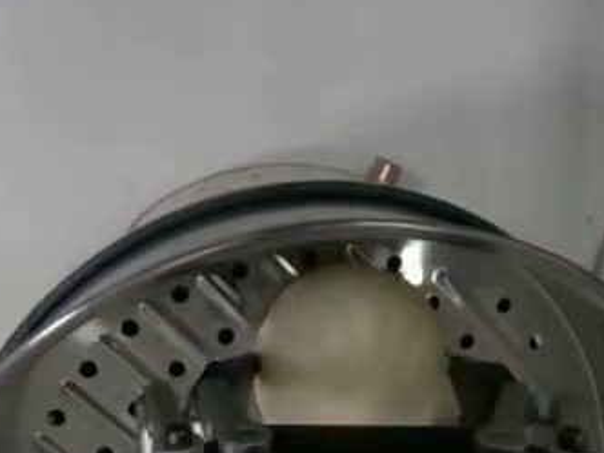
Please give distance of the tray at (102, 419) from the point at (139, 53). Around 21.1 cm, point to point.
When you look at this picture and think about how far things are from the camera, which would you say is nearer, the point at (282, 237) or the tray at (102, 419)? The point at (282, 237), it seems.
Where along the depth axis is the point at (201, 164), counting from the camera? It's about 36.7 cm away.
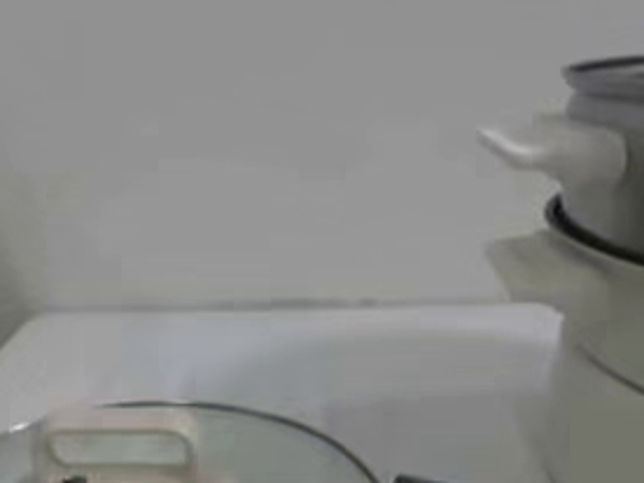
Please give distance of the point at (38, 388) from the cover at (127, 460). Around 20.4 cm, point to point.
When you look at this picture and think about how far things are from the camera, which would you say is nearer, the cover at (127, 460) or the point at (521, 64)? The cover at (127, 460), it seems.
Where along the depth axis is the point at (31, 40), counting from the camera? It's about 65.2 cm away.
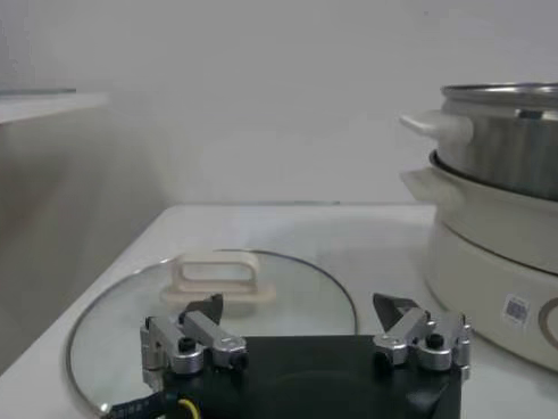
Please give distance of the steamer at (548, 183) from the cover at (299, 302). Around 24.8 cm, point to point.
When you look at this picture and think about how far things are from the camera, which would you say is nearer, the cover at (299, 302) or the steamer at (548, 183)? The steamer, it seems.
Where along the depth axis is the point at (66, 21), counting from the camera? It's about 62.1 cm away.
